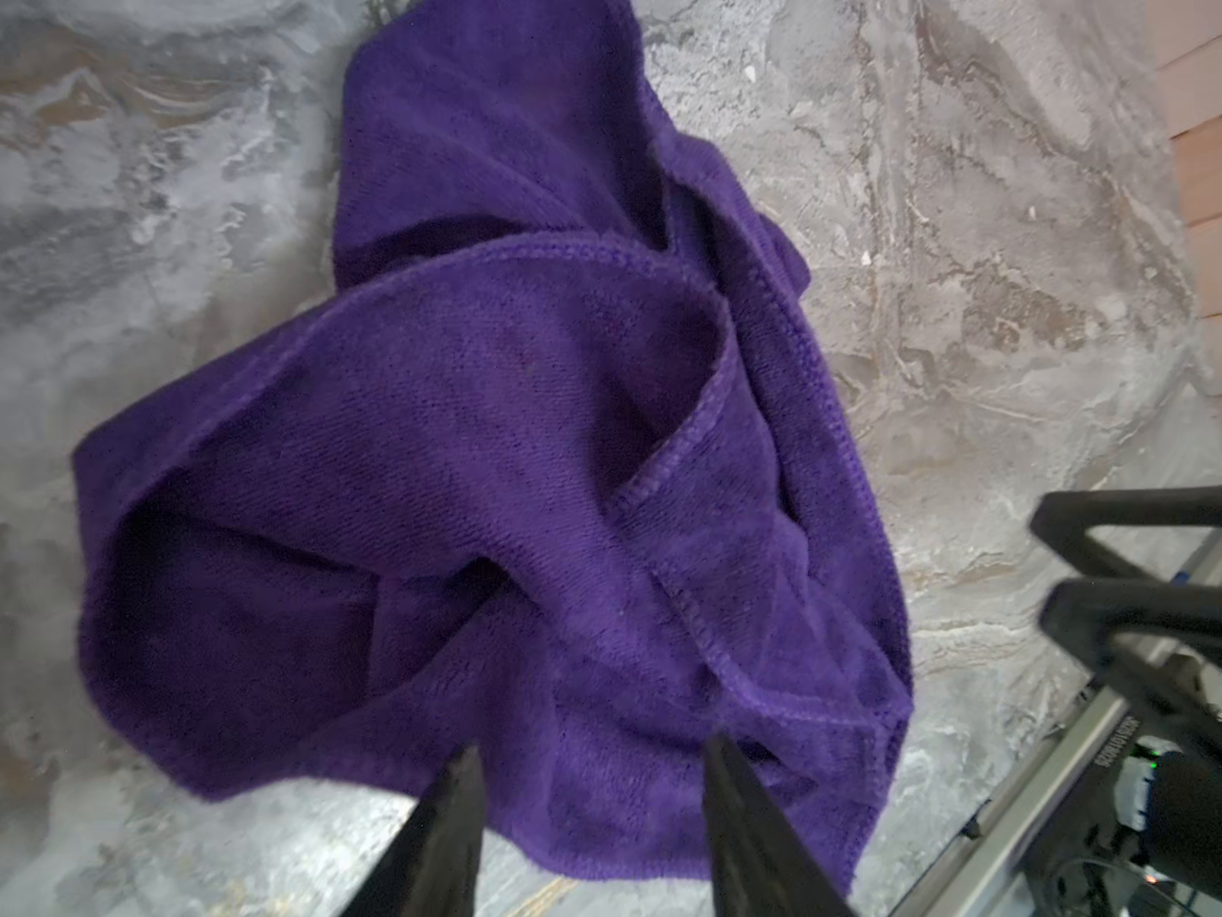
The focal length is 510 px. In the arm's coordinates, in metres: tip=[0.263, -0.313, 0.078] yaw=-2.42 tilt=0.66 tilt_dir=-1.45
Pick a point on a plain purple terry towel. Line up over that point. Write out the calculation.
Plain purple terry towel: at (502, 513)
Where the gripper would land: (498, 669)
Gap right in the image ≈ -0.008 m
Gap up in the image ≈ 0.043 m
Image right, in the arm's axes = (cos(yaw), sin(yaw)) = (cos(-2.42), sin(-2.42)) = (-0.751, -0.661)
Image up, in the arm's axes = (-sin(yaw), cos(yaw)) = (0.661, -0.751)
Move = gap right × image right + gap up × image up = -0.008 × (-0.751, -0.661) + 0.043 × (0.661, -0.751) = (0.034, -0.027) m
Target = tip + move = (0.263, -0.313) + (0.034, -0.027) = (0.297, -0.340) m
Distance to move = √(0.034² + (-0.027)²) = 0.043 m
Lined up already (within 0.02 m)? 0.043 ≥ 0.02, so no
